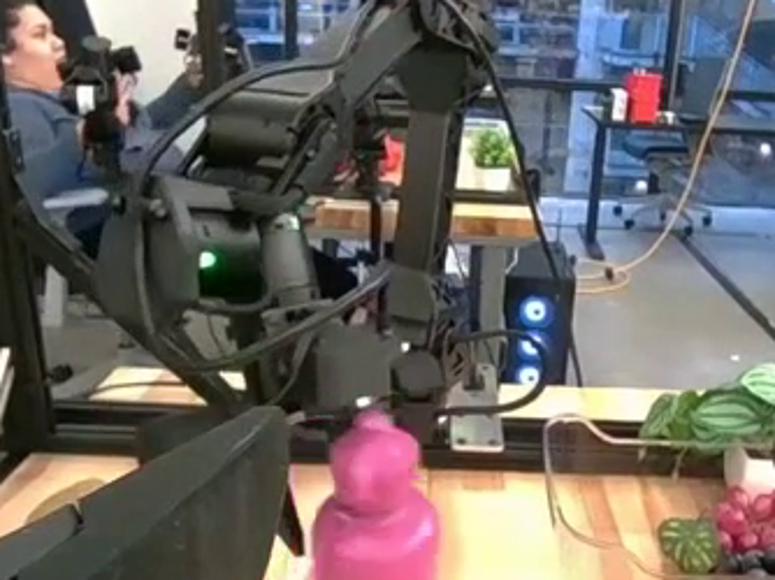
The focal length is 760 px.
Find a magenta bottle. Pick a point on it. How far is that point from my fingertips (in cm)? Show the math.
Where the fingertips would meet: at (550, 444), depth ≈ 10.9 cm
Magenta bottle: at (377, 530), depth ≈ 41.4 cm
Ahead = object depth - fingertip depth = 41.4 - 10.9 = 30.5 cm
Right of the fingertips ≈ -6.6 cm
Down from the fingertips ≈ 9.9 cm
Straight-line distance = √(ahead² + right² + down²) = √(30.5² + (-6.6)² + 9.9²) = 32.7 cm
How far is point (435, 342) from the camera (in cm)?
65.0
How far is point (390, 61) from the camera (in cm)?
53.1
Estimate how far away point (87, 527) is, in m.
0.069
